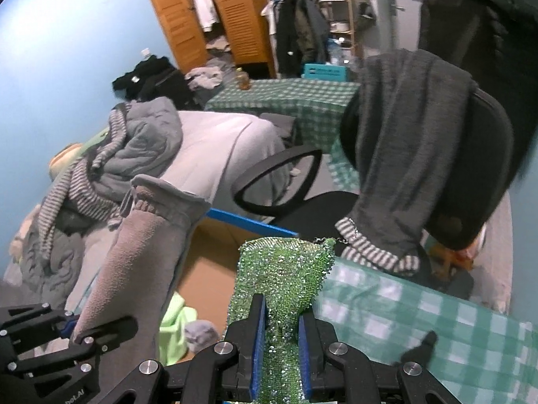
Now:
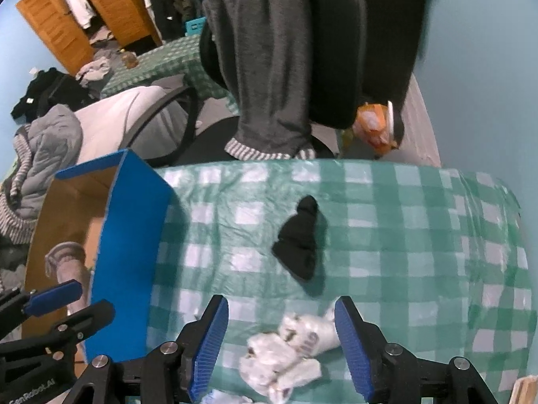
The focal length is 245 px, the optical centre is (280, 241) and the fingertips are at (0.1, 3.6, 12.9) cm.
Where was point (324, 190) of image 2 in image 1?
[438, 325]
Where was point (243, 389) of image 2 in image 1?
out of view
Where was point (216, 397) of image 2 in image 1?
out of view
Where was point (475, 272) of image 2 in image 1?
out of view
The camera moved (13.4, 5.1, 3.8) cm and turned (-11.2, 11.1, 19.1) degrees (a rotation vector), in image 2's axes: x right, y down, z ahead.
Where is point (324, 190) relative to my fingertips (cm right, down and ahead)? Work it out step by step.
Same point in image 1: (438, 325)
Lens distortion: too large to triangulate
Estimated depth ≈ 29.8 cm
Right of the camera ≈ 5.5 cm
Down from the camera ≈ -6.3 cm
From the fingertips = (right, down, depth) - fingertips = (5.5, -6.3, 29.8) - (0.1, 3.6, 12.9) = (5.4, -9.9, 16.9) cm
Would closing now pinch that exact spot? no
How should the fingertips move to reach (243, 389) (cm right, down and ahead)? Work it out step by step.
Same point in image 1: out of view, so can't triangulate
Estimated depth ≈ 24.2 cm
Right of the camera ≈ -4.3 cm
Down from the camera ≈ 17.0 cm
From the fingertips = (right, down, depth) - fingertips = (-4.3, 17.0, 24.2) - (0.1, 3.6, 12.9) = (-4.4, 13.4, 11.3) cm
Would closing now pinch that exact spot? no
